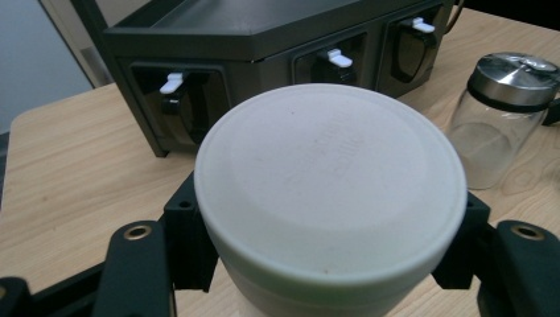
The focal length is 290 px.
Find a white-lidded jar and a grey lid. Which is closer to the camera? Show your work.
White-lidded jar: pixel (332, 186), depth ~ 6.7 cm
Grey lid: pixel (514, 79), depth ~ 19.7 cm
Comparison: 6.7 < 19.7
Closer: white-lidded jar
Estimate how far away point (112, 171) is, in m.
0.30
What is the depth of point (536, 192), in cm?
23.1
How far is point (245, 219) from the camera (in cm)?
6.2
